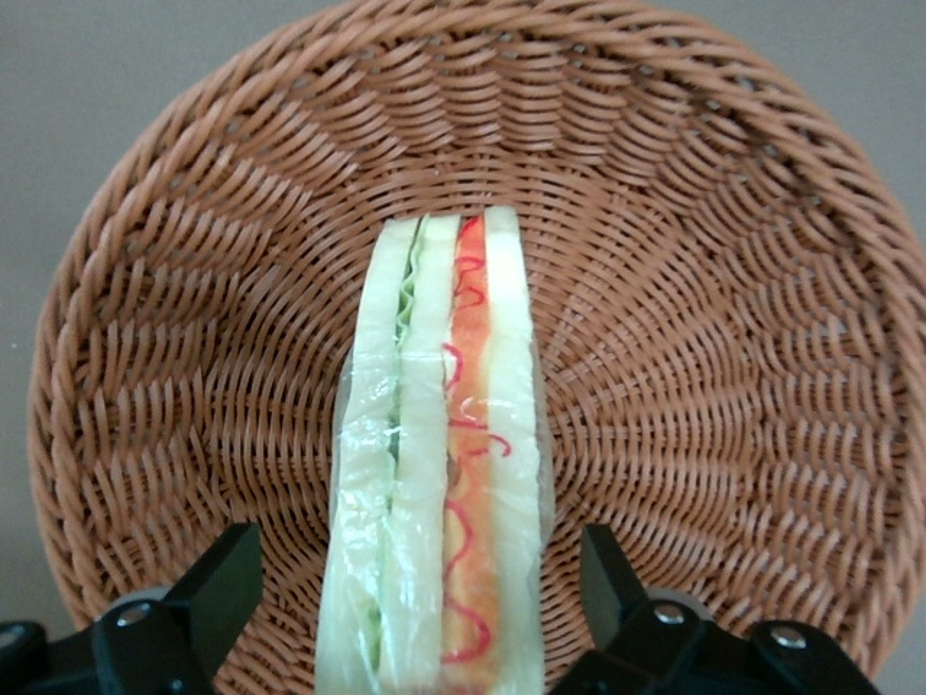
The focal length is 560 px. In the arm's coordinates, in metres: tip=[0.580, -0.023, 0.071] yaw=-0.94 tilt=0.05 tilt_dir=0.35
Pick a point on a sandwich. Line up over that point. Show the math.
Sandwich: at (436, 464)
Spot straight below the gripper: (425, 534)
Gap right in the image ~ 0.005 m
Gap up in the image ~ 0.029 m
Image right, in the arm's axes = (cos(yaw), sin(yaw)) = (cos(-0.94), sin(-0.94)) = (0.590, -0.808)
Image up, in the arm's axes = (-sin(yaw), cos(yaw)) = (0.808, 0.590)
Move = gap right * image right + gap up * image up = 0.005 * (0.590, -0.808) + 0.029 * (0.808, 0.590) = (0.026, 0.013) m
New position = tip + move = (0.580, -0.023) + (0.026, 0.013) = (0.606, -0.010) m
Length of the move = sqrt(0.026**2 + 0.013**2) = 0.029 m
Lined up before moving (within 0.02 m)? 0.029 >= 0.02, so no
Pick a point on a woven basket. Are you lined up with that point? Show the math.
Woven basket: at (695, 291)
Spot straight below the gripper: (425, 534)
Gap right in the image ~ 0.101 m
Gap up in the image ~ 0.069 m
Image right, in the arm's axes = (cos(yaw), sin(yaw)) = (cos(-0.94), sin(-0.94)) = (0.590, -0.808)
Image up, in the arm's axes = (-sin(yaw), cos(yaw)) = (0.808, 0.590)
Move = gap right * image right + gap up * image up = 0.101 * (0.590, -0.808) + 0.069 * (0.808, 0.590) = (0.115, -0.041) m
New position = tip + move = (0.580, -0.023) + (0.115, -0.041) = (0.695, -0.064) m
Length of the move = sqrt(0.115**2 + (-0.041)**2) = 0.122 m
Lined up (within 0.02 m)? 0.122 >= 0.02, so no
